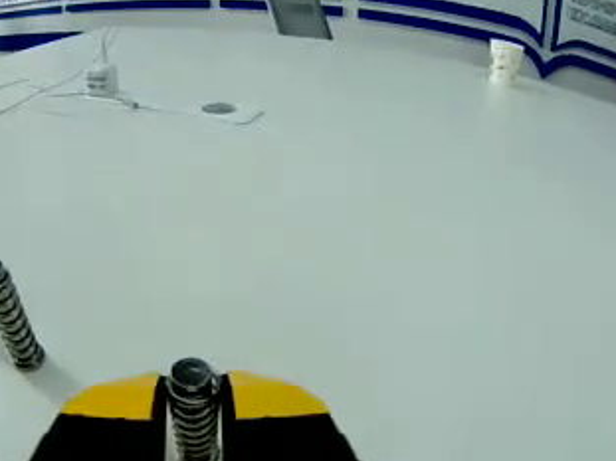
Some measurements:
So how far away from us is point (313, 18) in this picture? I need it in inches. Point (313, 18) sits about 53.1 inches away.
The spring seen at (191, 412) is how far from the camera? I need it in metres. That's 0.110 metres.
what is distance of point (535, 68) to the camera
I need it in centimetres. The depth is 178.4 centimetres.
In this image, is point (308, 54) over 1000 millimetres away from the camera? No
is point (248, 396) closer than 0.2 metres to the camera Yes
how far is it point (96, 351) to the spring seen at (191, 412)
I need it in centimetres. Straight line: 8.7 centimetres.
